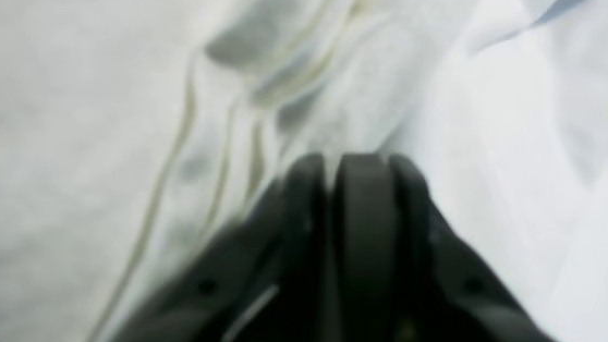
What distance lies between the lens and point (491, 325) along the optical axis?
7.2 cm

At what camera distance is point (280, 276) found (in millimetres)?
86

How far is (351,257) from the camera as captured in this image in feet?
0.304

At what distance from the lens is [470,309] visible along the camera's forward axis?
0.248ft

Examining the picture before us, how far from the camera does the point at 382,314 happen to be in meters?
0.092

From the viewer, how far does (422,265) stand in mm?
89

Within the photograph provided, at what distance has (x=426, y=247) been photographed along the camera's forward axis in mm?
90

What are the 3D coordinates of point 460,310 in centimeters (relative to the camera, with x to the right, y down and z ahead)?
(2.1, 1.9, 7.7)

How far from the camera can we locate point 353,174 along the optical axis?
0.335 ft

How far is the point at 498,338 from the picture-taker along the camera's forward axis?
0.226 ft
